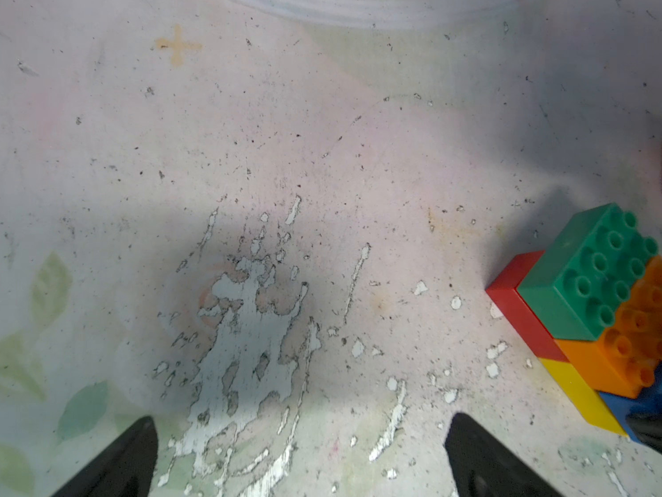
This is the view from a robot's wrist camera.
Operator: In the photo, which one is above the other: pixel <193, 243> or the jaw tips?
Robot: Pixel <193, 243>
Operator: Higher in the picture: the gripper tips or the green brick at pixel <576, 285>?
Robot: The green brick at pixel <576, 285>
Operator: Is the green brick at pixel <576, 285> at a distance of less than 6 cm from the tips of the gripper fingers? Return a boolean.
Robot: False
